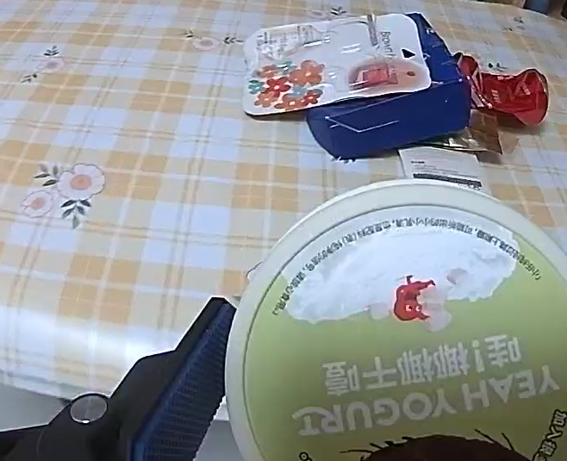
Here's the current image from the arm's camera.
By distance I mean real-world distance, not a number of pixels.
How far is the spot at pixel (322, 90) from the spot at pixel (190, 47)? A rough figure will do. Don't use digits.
one hundred sixty-nine millimetres

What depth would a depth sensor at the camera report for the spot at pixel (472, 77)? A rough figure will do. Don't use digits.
four hundred forty-six millimetres

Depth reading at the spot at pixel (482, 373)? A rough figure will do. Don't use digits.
ninety-four millimetres

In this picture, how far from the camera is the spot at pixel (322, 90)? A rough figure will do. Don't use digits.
four hundred forty-seven millimetres

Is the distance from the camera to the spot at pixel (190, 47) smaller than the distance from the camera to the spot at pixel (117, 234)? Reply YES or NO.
NO

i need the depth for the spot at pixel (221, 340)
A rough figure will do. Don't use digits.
one hundred seven millimetres

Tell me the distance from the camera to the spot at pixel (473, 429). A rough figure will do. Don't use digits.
ninety-one millimetres

